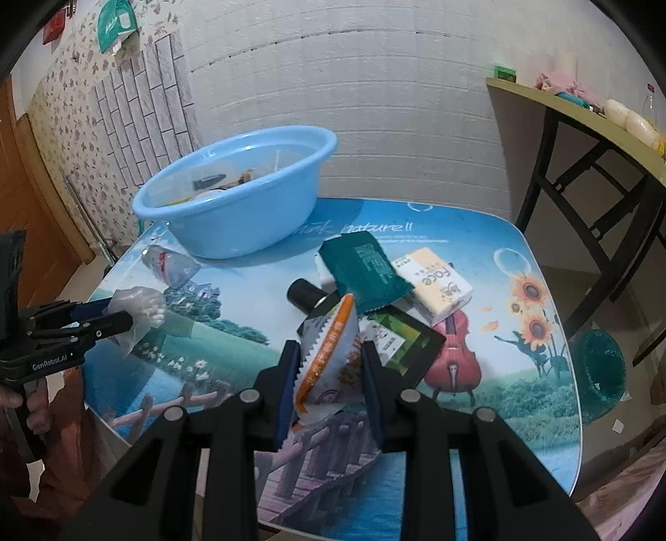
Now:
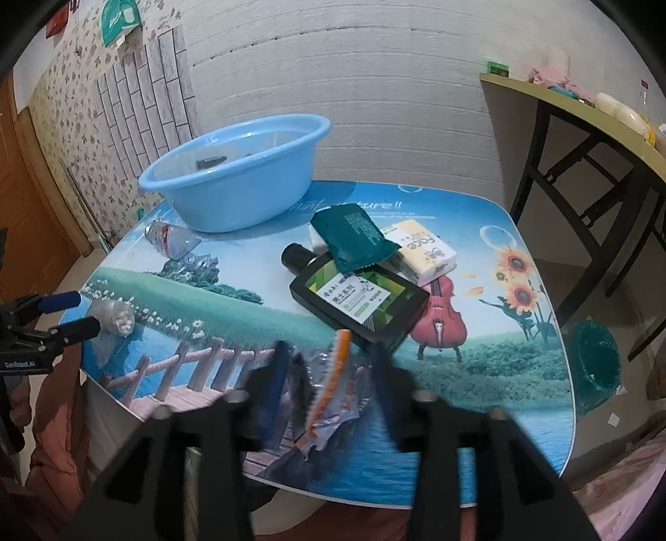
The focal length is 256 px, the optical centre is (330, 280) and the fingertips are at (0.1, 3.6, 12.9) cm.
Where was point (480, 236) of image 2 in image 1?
[494, 261]
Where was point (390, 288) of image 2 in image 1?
[404, 334]
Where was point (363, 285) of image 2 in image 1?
[376, 331]
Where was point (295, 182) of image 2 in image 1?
[300, 205]
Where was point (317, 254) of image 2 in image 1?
[326, 292]
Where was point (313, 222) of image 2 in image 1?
[321, 253]
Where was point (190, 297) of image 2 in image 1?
[191, 333]
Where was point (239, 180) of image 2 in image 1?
[240, 206]
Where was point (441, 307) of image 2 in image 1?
[456, 347]
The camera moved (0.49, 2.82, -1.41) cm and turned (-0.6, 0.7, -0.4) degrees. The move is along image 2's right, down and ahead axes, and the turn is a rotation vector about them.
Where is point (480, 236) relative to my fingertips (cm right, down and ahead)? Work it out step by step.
In image 1: (494, 261)
Lens distortion: too large to triangulate
Estimated depth ≈ 24.7 cm
Right of the camera ≈ 16.8 cm
Down from the camera ≈ -4.9 cm
From the fingertips = (right, down, depth) - fingertips = (16.8, -4.9, 24.7) - (0.1, 3.6, 12.9) = (16.7, -8.5, 11.8) cm
If I closed now, would that point be between the fingertips? no
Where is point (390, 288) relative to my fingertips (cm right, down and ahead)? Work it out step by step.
In image 1: (404, 334)
Lens distortion: small
With the camera's turn undone = (404, 334) rotated by (0.6, -0.7, 0.4) degrees = (400, 332)
Parallax in y = 332 - 288 = 44 px
Pixels from centre = 332 - 280 = 52 px
Depth = (focal length * move down - pixels from centre * move ahead) / parallax = (256 * 2.82 - 52 * (-1.41)) / 44 = (721.92 - (-73.32)) / 44 = 795.24 / 44 = 18.1 cm
Right of the camera = (x - centre x) * depth / focal length = (390 - 330) * 18.1 / 256 = 4.2 cm
Down from the camera = (y - centre y) * depth / focal length = (288 - 280) * 18.1 / 256 = 0.6 cm
From the fingertips = (right, down, depth) - fingertips = (4.2, 0.6, 18.1) - (0.1, 3.6, 12.9) = (4.1, -3.0, 5.2) cm
If I closed now, would that point be between the fingertips? no
